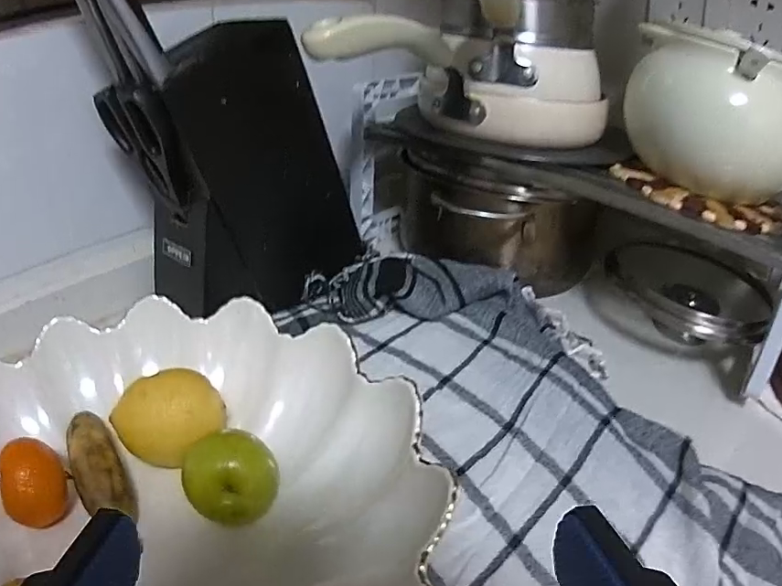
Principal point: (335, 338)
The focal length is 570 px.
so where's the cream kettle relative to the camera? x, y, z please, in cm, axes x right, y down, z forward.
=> (26.5, -16.8, 31.5)
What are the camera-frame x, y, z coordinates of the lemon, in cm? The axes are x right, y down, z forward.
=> (-9.4, 3.3, 28.6)
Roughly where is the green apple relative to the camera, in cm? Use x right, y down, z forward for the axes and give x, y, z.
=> (-5.4, 5.8, 25.8)
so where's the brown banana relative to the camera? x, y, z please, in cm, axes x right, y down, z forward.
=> (-13.1, 5.6, 28.0)
